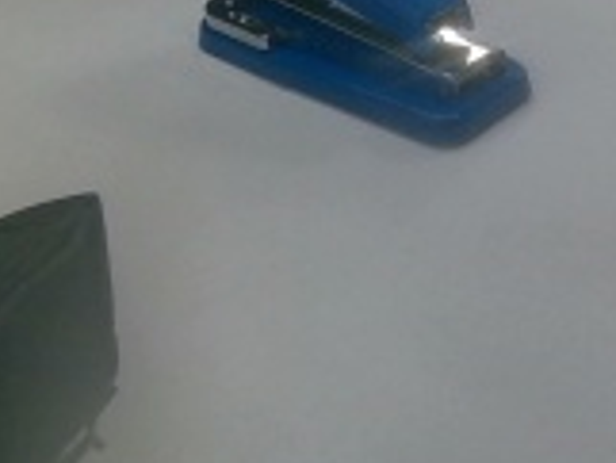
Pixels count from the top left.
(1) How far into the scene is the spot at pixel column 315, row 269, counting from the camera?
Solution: approximately 22.7 cm
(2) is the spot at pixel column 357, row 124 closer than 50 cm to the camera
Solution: yes
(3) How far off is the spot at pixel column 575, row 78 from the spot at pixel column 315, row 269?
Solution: approximately 12.7 cm
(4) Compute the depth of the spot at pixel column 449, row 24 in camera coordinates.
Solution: approximately 26.6 cm
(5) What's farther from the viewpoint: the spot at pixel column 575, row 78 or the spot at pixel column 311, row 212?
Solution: the spot at pixel column 575, row 78
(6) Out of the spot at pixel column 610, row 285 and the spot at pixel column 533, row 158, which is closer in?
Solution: the spot at pixel column 610, row 285
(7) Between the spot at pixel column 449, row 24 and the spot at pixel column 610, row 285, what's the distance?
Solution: approximately 10.6 cm
